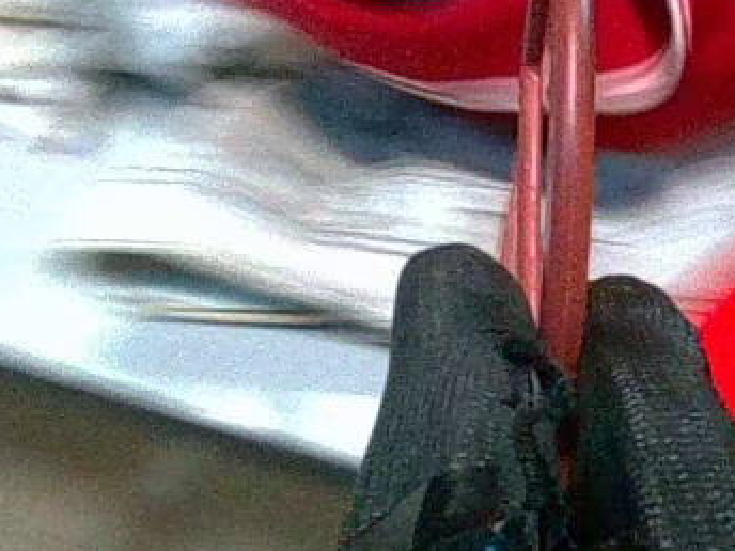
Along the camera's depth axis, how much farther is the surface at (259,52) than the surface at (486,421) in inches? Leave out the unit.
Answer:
10.9
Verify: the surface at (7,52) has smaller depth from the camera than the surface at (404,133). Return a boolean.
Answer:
false
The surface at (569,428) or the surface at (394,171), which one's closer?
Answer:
surface at (569,428)
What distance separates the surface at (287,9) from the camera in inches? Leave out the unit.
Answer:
9.8
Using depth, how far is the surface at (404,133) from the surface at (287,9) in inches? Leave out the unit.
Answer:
2.4
